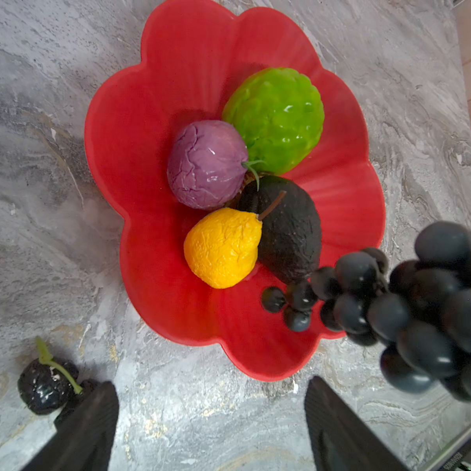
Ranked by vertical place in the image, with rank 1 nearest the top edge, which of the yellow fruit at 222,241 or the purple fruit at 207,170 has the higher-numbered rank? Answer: the yellow fruit
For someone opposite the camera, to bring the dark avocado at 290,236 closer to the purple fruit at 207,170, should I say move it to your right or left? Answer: right
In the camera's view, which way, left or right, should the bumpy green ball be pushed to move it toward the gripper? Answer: left
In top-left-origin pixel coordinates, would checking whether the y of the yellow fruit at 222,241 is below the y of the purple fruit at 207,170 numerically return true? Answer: no
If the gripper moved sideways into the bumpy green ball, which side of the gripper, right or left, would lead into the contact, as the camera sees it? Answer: right
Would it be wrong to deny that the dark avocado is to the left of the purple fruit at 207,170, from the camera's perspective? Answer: no
